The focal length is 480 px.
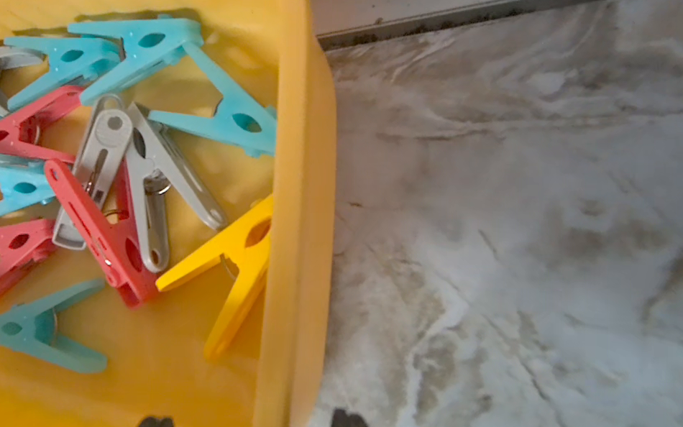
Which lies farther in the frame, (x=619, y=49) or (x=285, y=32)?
(x=619, y=49)

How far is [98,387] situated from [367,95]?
0.135 metres

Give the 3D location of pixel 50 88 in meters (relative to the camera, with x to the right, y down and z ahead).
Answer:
(-0.117, -0.047, 0.174)

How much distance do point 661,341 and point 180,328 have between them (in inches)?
5.26

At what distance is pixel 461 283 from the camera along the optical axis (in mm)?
145

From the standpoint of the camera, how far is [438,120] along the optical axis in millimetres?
149

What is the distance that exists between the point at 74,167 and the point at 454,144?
4.95 inches

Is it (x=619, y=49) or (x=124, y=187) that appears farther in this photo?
(x=124, y=187)

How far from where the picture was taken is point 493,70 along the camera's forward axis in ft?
0.479

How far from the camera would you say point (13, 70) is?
0.190 metres

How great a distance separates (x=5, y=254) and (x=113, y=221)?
5.2 cm

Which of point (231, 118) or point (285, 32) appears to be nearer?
point (285, 32)

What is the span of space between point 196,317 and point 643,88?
0.468ft

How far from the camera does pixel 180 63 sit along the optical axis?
166 millimetres

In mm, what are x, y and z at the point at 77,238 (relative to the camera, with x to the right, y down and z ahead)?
(-98, 9, 167)

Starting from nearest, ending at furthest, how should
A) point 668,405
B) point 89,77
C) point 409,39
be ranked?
point 668,405
point 409,39
point 89,77

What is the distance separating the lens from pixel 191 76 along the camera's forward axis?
16.5cm

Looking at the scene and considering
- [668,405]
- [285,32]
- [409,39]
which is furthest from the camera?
[409,39]

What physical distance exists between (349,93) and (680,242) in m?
0.091

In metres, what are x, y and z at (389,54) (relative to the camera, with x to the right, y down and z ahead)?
(0.014, -0.047, 0.154)

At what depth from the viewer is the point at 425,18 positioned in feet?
0.533

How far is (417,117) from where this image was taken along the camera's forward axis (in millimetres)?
151

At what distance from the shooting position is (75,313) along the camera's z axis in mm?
175
